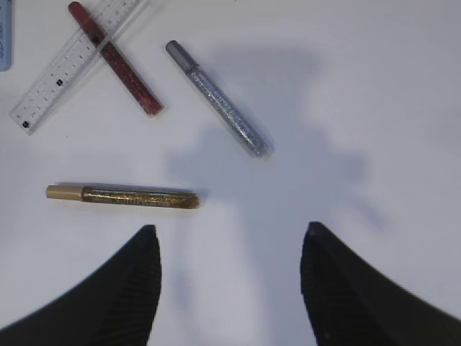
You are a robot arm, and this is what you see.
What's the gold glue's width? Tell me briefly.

The width across the gold glue works out to 1.7 cm.

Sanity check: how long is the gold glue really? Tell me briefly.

The overall length of the gold glue works out to 13.1 cm.

